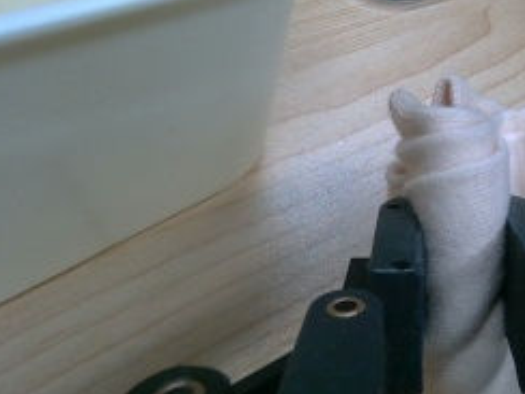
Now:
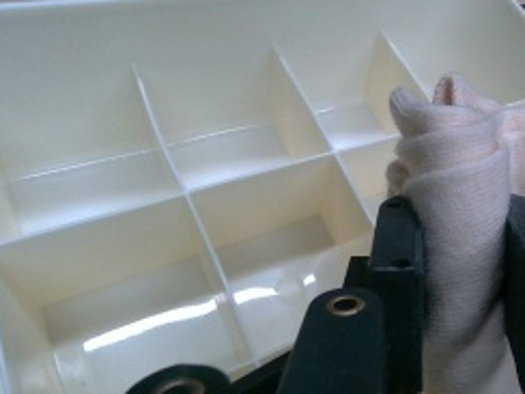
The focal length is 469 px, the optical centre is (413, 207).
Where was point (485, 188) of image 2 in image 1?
moved
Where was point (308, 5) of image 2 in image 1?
out of view
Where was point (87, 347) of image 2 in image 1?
out of view
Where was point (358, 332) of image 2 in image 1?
on the gripper
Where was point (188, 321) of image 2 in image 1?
out of view
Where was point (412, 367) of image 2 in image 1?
on the gripper
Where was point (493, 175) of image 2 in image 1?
moved
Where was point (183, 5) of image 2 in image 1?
out of view
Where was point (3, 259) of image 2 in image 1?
out of view
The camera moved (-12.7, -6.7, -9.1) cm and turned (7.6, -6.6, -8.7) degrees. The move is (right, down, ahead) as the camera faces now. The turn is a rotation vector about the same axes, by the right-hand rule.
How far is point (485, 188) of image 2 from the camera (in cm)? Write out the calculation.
Same point in image 1: it moved, so can't triangulate
Depth by eye ≈ 8.8 cm
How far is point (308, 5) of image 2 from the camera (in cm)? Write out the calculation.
Same point in image 1: out of view, so can't triangulate
Depth by eye ≈ 20.5 cm
